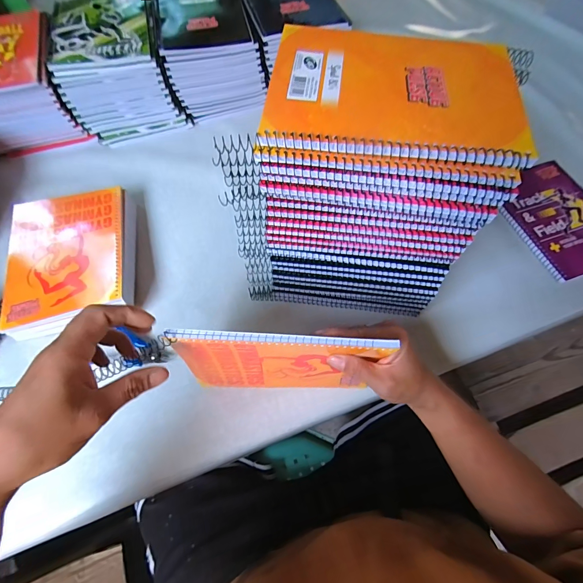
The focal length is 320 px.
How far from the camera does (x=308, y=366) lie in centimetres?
33.7

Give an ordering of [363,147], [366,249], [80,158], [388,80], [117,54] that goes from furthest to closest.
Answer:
[80,158], [117,54], [366,249], [388,80], [363,147]

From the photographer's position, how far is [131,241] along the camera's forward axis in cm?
46.1

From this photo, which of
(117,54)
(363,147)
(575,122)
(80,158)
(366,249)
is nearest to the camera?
(363,147)

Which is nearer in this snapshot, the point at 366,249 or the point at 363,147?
the point at 363,147

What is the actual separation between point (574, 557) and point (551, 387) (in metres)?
1.05

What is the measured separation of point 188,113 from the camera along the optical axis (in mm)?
585

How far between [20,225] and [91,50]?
0.29m

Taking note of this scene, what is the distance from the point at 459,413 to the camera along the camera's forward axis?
31.0 centimetres

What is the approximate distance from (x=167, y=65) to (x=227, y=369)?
0.49 meters

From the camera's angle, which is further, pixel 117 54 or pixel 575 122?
pixel 575 122

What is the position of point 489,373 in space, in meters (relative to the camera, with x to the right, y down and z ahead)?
(0.673, 0.279, 1.101)

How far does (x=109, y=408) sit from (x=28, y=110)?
0.53 meters

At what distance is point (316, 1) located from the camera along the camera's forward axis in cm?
56.7

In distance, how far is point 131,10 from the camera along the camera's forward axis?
21.62 inches

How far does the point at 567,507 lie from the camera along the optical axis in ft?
0.94

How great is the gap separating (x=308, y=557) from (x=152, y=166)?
58.0cm

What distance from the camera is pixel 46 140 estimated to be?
552 mm

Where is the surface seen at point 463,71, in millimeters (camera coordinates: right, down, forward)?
(140, -179, 264)

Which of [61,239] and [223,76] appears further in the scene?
[223,76]

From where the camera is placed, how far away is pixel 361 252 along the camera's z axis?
0.34 meters

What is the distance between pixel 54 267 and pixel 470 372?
1177 mm

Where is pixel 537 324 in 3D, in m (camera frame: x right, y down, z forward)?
(0.334, 0.045, 0.441)
